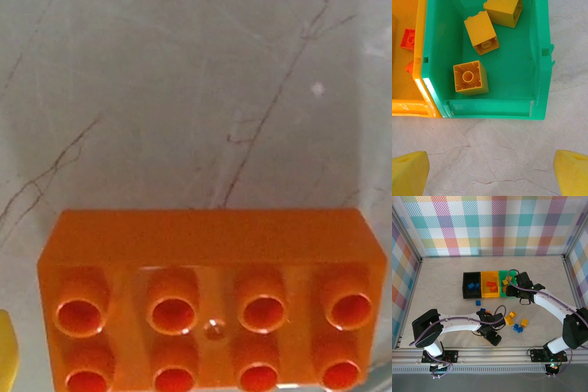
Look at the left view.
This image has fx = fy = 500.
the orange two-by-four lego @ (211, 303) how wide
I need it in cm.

3.5 centimeters

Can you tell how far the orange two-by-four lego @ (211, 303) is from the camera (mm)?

92 millimeters

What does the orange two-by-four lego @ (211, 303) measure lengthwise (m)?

0.062 meters

